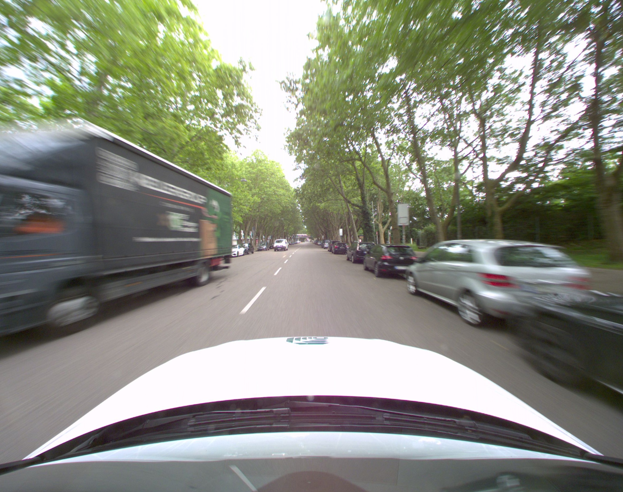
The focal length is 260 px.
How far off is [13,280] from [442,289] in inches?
302

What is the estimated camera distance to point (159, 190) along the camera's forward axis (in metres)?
6.67

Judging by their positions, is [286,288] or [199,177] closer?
[286,288]

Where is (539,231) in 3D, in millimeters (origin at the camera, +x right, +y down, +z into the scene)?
(16285, -1059, 18893)

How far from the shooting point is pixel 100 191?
5.20 meters

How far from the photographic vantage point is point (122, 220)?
209 inches

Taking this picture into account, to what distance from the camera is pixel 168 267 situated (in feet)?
25.0

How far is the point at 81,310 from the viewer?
14.9 feet

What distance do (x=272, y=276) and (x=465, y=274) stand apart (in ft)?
25.3

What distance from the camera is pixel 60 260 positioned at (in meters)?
4.22

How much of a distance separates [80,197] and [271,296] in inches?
183

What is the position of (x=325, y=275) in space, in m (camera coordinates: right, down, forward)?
(0.59, 1.26, 11.17)

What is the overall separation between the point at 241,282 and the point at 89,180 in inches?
217

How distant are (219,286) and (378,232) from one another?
44.2 meters

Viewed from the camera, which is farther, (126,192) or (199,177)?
(199,177)

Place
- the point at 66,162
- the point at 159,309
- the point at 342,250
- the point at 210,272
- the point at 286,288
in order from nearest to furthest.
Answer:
the point at 66,162 → the point at 159,309 → the point at 286,288 → the point at 210,272 → the point at 342,250

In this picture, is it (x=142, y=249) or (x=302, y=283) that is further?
(x=302, y=283)

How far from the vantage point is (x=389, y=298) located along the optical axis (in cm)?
688

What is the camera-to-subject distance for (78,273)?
14.8ft

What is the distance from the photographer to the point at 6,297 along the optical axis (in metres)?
3.61

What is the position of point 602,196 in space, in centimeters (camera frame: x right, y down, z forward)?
(2093, -356, 1910)

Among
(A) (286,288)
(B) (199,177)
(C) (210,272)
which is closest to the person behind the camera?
(A) (286,288)

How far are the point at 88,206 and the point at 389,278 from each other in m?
9.61
